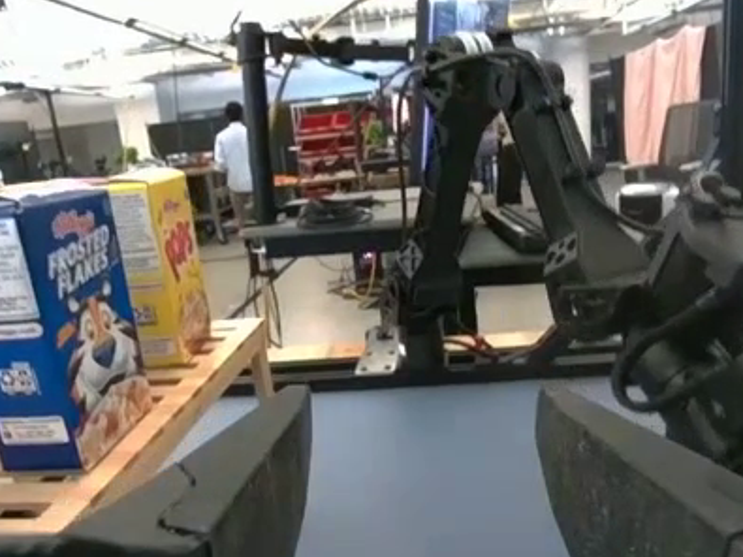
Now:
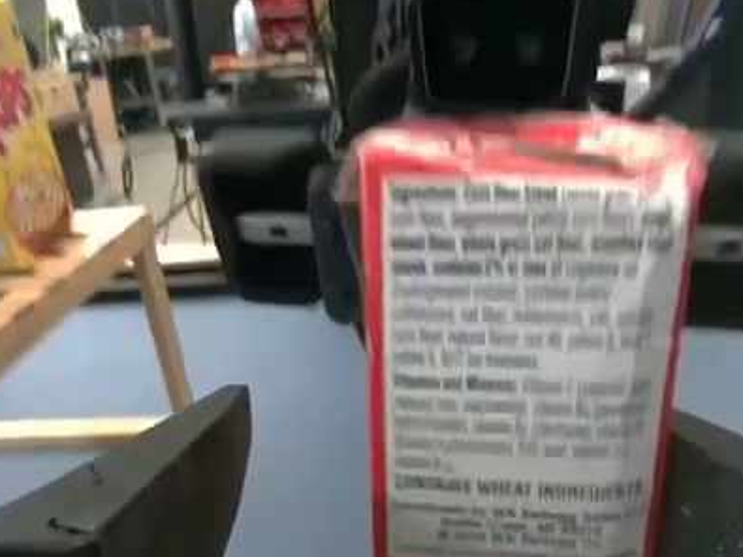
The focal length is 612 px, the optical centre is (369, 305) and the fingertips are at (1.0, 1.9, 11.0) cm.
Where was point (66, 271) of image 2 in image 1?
[217, 365]
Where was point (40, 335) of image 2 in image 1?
[202, 412]
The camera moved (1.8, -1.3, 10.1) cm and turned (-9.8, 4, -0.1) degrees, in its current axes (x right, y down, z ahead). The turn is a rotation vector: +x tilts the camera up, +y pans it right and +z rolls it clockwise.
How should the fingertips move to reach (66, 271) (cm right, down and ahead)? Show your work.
Match in image 1: (217, 365)
Lens distortion: small
With the camera's turn undone = (217, 365) rotated by (9.8, -4, 0.1) degrees = (171, 260)
Parallax in x = 171 - 66 = 105 px
Pixels from centre = 171 - 369 = -198 px
Depth = (focal length * move right - pixels from centre * move ahead) / parallax = (612 * 1.8 - (-198) * 10.1) / 105 = (1101.6 - (-1999.8)) / 105 = 3101.4 / 105 = 29.5 cm
Right of the camera = (x - centre x) * depth / focal length = (66 - 369) * 29.5 / 612 = -14.6 cm
Down from the camera = (y - centre y) * depth / focal length = (271 - 305) * 29.5 / 612 = -1.6 cm
Offset = (right, down, depth) - fingertips = (-14.6, -1.6, 29.5) - (1.0, 1.9, 11.0) = (-15.6, -3.5, 18.5) cm
Between the fingers? no
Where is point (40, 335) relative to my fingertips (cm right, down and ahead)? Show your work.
Match in image 1: (202, 412)
Lens distortion: small
With the camera's turn undone = (202, 412) rotated by (9.8, -4, 0.1) degrees = (158, 307)
Parallax in x = 158 - 40 = 118 px
Pixels from centre = 158 - 369 = -211 px
Depth = (focal length * move right - pixels from centre * move ahead) / parallax = (612 * 1.8 - (-211) * 10.1) / 118 = (1101.6 - (-2131.1)) / 118 = 3232.7 / 118 = 27.4 cm
Right of the camera: about -14.9 cm
Down from the camera: about 1.4 cm
Offset = (right, down, depth) - fingertips = (-14.9, 1.4, 27.4) - (1.0, 1.9, 11.0) = (-15.9, -0.5, 16.4) cm
Between the fingers? no
